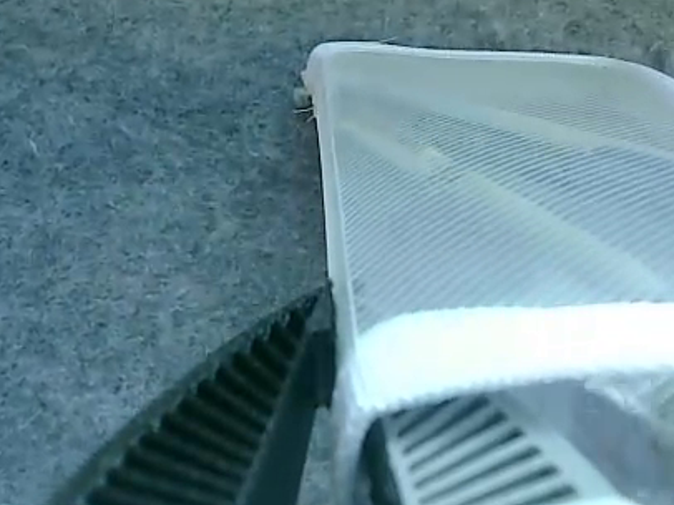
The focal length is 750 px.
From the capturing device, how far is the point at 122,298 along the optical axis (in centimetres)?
29.0

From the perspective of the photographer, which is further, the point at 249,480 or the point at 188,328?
the point at 188,328

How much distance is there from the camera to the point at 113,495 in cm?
8.8

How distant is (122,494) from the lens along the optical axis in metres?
0.09

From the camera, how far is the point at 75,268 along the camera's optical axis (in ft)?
0.96

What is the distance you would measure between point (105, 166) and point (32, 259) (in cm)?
4.5

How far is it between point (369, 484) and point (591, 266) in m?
0.16

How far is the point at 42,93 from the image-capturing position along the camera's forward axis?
304 millimetres

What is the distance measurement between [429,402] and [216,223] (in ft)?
0.67

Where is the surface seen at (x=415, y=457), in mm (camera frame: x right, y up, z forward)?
(10, -25, 95)

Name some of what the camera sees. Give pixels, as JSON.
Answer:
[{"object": "white mesh pouch", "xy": [540, 181]}]

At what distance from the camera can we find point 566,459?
3.60 inches

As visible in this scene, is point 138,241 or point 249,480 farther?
point 138,241

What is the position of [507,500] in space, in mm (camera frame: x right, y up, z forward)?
(19, -28, 88)

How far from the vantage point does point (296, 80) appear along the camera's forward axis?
308 mm

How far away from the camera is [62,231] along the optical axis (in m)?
0.29

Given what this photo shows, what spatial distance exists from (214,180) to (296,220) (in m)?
0.04

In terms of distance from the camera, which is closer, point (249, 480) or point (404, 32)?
point (249, 480)
